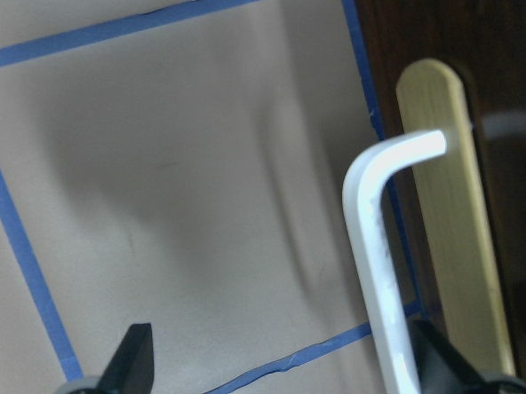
Are you pointing at the white bent bar at [396, 153] closely enough that the miss is under 4.9 cm? nope
